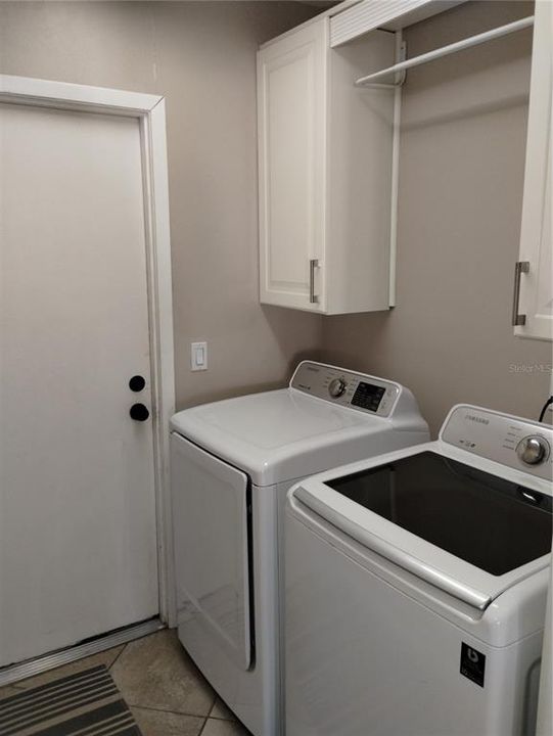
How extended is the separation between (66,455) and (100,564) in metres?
0.48

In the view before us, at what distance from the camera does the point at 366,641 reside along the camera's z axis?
4.50 feet

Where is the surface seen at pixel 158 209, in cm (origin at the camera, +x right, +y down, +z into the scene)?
(-43, -58, 224)

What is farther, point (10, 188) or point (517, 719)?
point (10, 188)

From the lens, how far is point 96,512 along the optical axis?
2396 millimetres

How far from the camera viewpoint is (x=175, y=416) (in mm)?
2254

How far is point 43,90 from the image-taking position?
1980mm

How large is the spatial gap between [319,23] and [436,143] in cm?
56

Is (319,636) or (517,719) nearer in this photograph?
(517,719)

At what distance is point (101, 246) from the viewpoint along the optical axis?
224 cm

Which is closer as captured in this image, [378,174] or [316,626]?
[316,626]

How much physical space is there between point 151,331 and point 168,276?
0.23 m

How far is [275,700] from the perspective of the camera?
1.90m

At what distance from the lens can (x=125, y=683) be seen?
88.7 inches

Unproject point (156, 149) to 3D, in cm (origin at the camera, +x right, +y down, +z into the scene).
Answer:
(-43, -79, 220)

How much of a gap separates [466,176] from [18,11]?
153 centimetres

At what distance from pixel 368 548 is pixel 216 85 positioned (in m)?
1.78

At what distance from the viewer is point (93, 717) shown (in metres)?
2.10

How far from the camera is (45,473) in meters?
2.27

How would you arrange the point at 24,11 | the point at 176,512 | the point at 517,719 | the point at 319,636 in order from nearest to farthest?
the point at 517,719, the point at 319,636, the point at 24,11, the point at 176,512

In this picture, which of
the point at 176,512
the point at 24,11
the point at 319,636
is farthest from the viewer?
the point at 176,512

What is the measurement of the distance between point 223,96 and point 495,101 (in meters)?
0.99

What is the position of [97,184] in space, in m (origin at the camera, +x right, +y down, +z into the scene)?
(-0.64, -0.66, 2.20)
